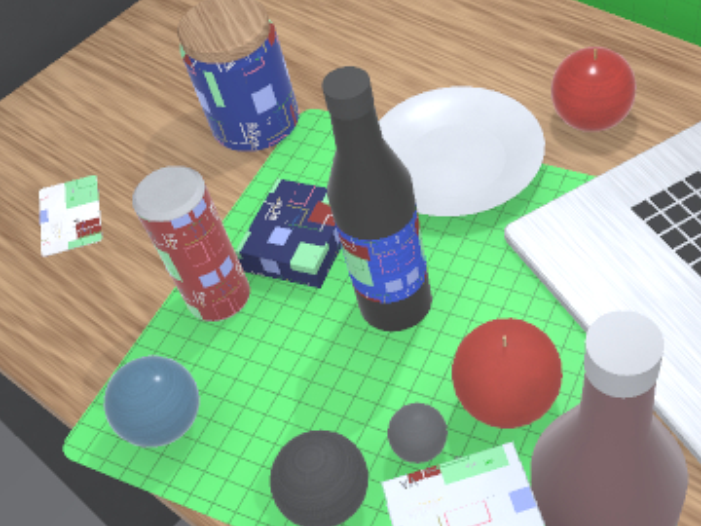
i need the depth for the ball at 318,480
Roughly is fine. Don't use digits.
Five hundred ninety-three millimetres.
i need the depth for the point at 581,521
Roughly is fine. Don't use digits.
Four hundred nine millimetres.
i need the depth for the point at 674,75
Roughly is fine. Don't use digits.
Eight hundred sixty millimetres.
i need the depth for the plate at 464,149
Roughly is fine. Don't use digits.
Eight hundred thirty-eight millimetres.
i need the depth for the point at 431,429
Roughly is fine. Don't use digits.
Six hundred twenty-eight millimetres.
